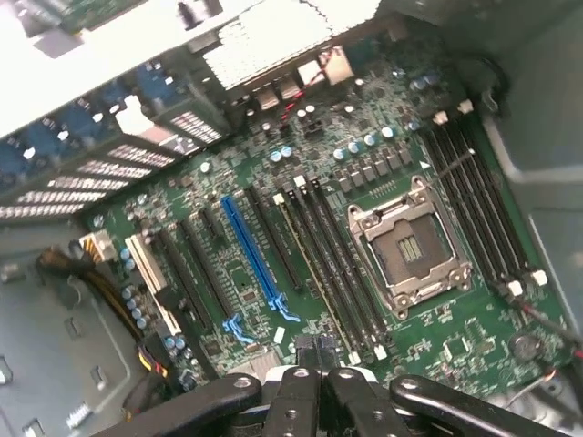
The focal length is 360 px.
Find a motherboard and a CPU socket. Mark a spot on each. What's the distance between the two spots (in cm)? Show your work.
Motherboard: at (355, 218), depth ≈ 28.7 cm
CPU socket: at (410, 248), depth ≈ 28.9 cm
Gap across the image ≈ 5.0 cm
Depth gap = 28.9 - 28.7 = 0.2 cm
Straight-line distance = √(gap across the image² + depth gap²) = √(5.0² + 0.2²) = 5.0 cm
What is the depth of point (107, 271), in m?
0.294
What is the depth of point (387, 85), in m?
0.283
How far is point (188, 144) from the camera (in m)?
0.260
